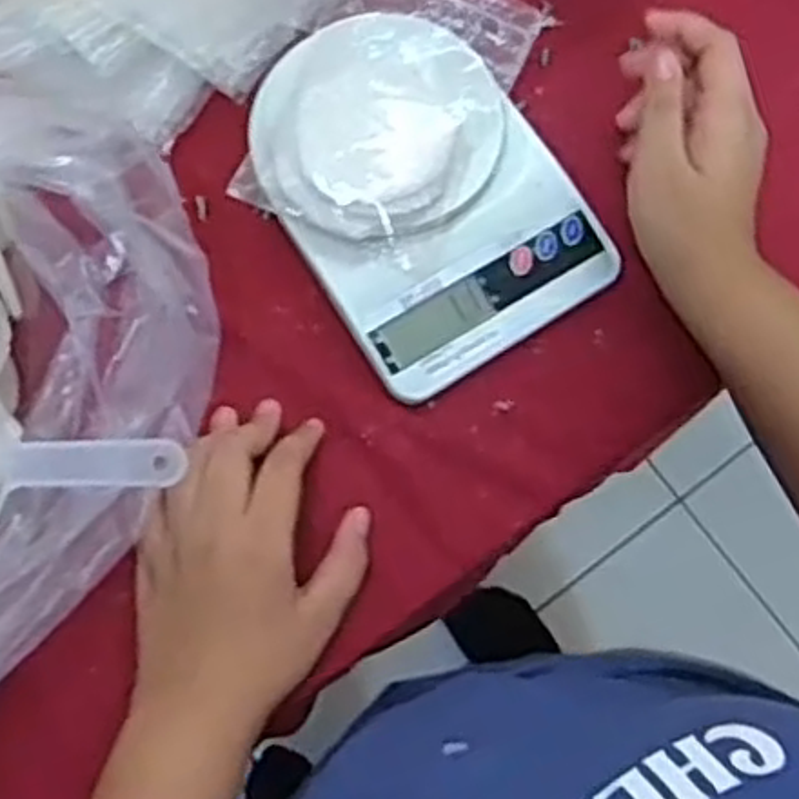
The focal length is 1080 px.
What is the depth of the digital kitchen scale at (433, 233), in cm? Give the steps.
Opposite edges: (317, 32), (519, 344)
Physical span: about 17.7 cm
Span in the image = sqrt((519 - 317)^2 + (344 - 32)^2) = 372 px
Distance = focal length * physical span / span in the image = 1080 * 17.7 / 372 = 51.4 cm
